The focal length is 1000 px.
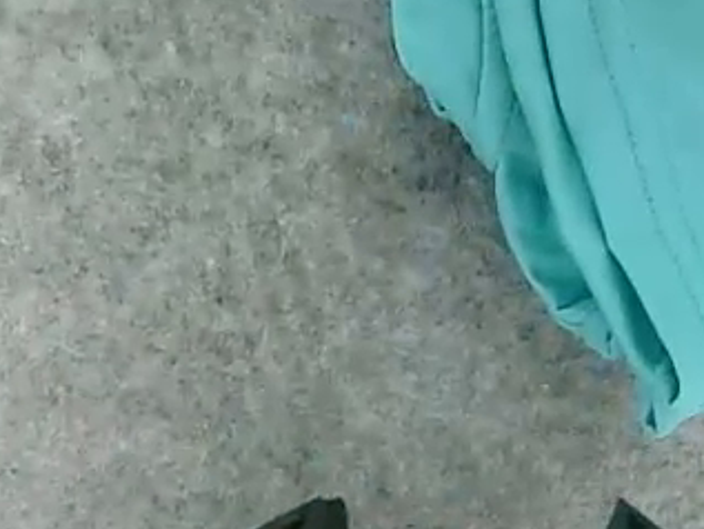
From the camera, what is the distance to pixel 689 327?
0.632ft

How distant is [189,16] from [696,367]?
0.14m

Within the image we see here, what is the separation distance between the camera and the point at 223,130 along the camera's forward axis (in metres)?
0.24

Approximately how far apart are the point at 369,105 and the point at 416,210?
0.087 feet

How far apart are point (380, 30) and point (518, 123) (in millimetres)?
47

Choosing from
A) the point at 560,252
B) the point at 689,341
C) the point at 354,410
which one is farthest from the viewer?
the point at 354,410

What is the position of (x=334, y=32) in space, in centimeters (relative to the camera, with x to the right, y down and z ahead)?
(-0.4, -5.3, 23.7)

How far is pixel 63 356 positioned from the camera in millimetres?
246

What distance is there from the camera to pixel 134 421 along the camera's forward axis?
0.811ft

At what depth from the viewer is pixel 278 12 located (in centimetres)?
23.7

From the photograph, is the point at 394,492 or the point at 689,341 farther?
the point at 394,492

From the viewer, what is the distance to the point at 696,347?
7.54 inches

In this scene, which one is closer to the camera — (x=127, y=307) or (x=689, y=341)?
(x=689, y=341)

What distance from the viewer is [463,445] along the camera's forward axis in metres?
0.25

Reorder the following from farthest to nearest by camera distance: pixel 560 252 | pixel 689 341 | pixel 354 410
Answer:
pixel 354 410 → pixel 560 252 → pixel 689 341

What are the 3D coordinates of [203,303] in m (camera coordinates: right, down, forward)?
(-0.036, 0.010, 0.245)

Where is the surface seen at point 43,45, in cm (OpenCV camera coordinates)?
(-6.9, -4.9, 23.8)

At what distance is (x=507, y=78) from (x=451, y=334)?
0.07 m

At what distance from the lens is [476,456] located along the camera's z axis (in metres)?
0.25

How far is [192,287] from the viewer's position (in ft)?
0.80

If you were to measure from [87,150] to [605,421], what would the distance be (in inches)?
5.58

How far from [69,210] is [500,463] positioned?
12.2 centimetres

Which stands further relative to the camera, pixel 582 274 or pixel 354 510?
pixel 354 510
